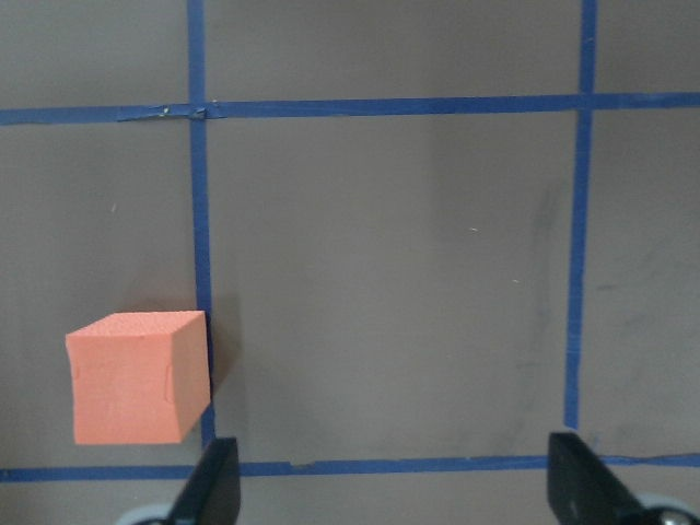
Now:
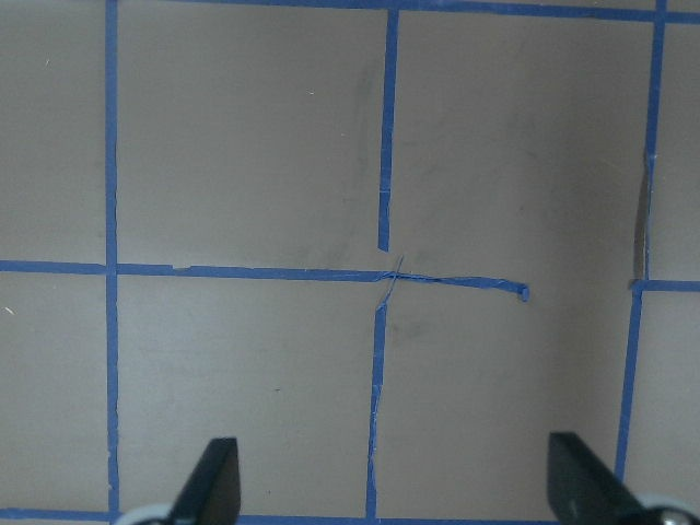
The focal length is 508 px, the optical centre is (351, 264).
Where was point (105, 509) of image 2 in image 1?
out of view
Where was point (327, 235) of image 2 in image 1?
[496, 413]
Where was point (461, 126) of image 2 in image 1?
[675, 261]
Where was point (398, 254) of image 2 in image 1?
[591, 431]
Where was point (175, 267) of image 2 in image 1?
[294, 464]
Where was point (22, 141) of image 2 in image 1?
[84, 312]
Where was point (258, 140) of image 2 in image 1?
[402, 294]
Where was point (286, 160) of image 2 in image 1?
[439, 318]
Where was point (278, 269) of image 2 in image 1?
[431, 459]
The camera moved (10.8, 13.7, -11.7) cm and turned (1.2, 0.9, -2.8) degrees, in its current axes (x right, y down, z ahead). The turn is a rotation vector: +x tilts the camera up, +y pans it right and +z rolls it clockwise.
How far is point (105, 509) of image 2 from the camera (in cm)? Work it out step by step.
In image 1: out of view, so can't triangulate
Depth by eye ≈ 47.9 cm
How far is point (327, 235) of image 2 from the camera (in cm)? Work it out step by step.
In image 1: (496, 413)
Lens distortion: small
Corrected for the turn = (496, 413) rotated by (-1.2, -0.9, 2.8) degrees = (481, 431)
Disparity in y = 431 − 235 = 196 px
Pixels from centre = 431 − 264 = 167 px
Depth = (focal length × move down − pixels from centre × move ahead) ÷ disparity = (508 × 13.7 − 167 × (-11.7)) ÷ 196 = (6959.6 − (-1953.9)) ÷ 196 = 8913.5 ÷ 196 = 45.5 cm
